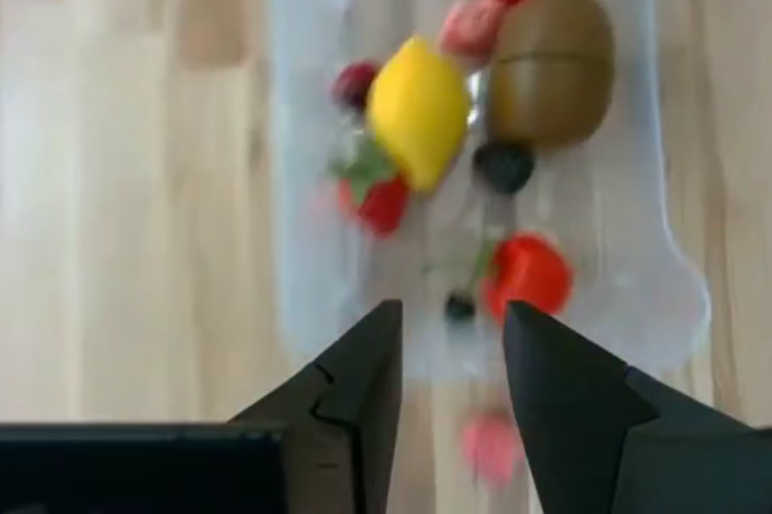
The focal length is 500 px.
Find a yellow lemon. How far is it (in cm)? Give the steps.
Pixel: (418, 100)
Opposite edges: (388, 155), (456, 64)
Size in the image = sqrt((456 - 388)^2 + (155 - 64)^2) = 114 px
Real size: about 4.8 cm
Distance = focal length * real size / size in the image = 500 * 4.8 / 114 = 21.1 cm
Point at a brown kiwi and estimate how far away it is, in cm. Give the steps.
Pixel: (553, 70)
Opposite edges: (493, 62), (614, 73)
Size in the image = sqrt((614 - 493)^2 + (73 - 62)^2) = 121 px
Real size: about 4.8 cm
Distance = focal length * real size / size in the image = 500 * 4.8 / 121 = 19.8 cm
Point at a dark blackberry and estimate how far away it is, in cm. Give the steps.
Pixel: (500, 159)
Opposite edges: (474, 168), (533, 168)
Size in the image = 533 - 474 = 59 px
Real size: about 2.7 cm
Distance = focal length * real size / size in the image = 500 * 2.7 / 59 = 22.9 cm
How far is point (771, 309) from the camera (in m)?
0.229
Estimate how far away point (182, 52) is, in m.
0.250
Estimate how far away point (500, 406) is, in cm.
23.6
